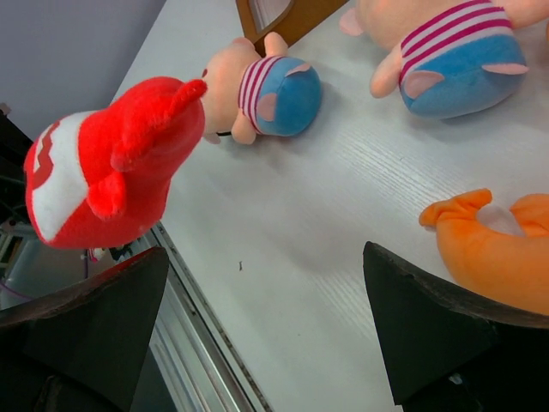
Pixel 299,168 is 0.0 inches above the table.
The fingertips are 8.0 inches off the table.
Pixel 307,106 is 1.3 inches above the table.
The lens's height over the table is 12.6 inches.
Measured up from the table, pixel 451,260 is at 1.4 inches.
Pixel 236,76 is 3.2 inches above the table.
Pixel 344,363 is 0.0 inches above the table.
